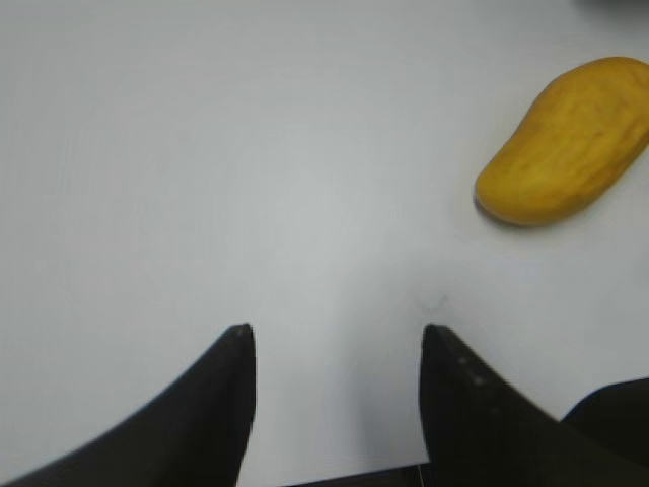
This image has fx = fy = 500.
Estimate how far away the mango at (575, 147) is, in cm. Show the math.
Physical size ≈ 5.7 cm
Edges: (531, 106), (614, 182)
Size in pixels = √((614 - 531)² + (182 - 106)²) = 113 px
Depth = focal length × physical size / size in pixels = 500 × 5.7 / 113 = 25.2 cm
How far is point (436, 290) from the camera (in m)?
0.284
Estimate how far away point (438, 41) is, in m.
0.313
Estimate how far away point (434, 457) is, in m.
0.106
